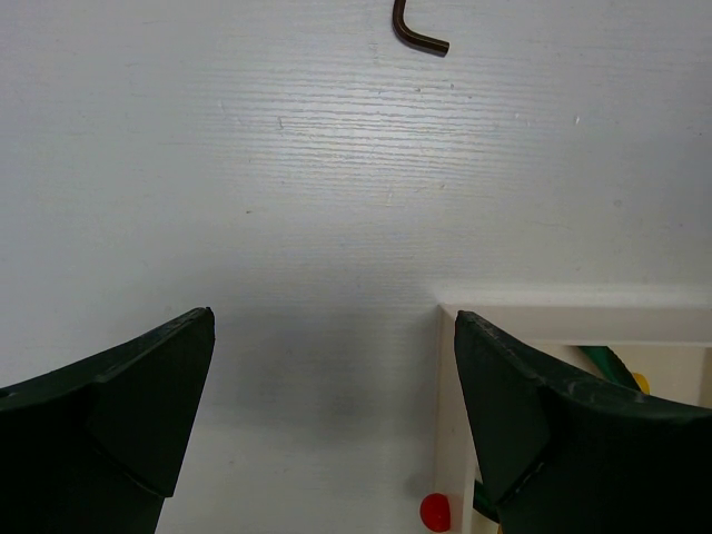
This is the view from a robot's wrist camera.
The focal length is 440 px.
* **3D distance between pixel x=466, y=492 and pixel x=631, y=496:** 15.7 centimeters
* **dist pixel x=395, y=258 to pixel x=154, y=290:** 14.3 centimeters
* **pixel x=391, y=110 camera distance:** 24.3 centimeters
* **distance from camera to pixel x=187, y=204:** 24.9 centimeters
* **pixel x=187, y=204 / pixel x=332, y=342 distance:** 11.6 centimeters
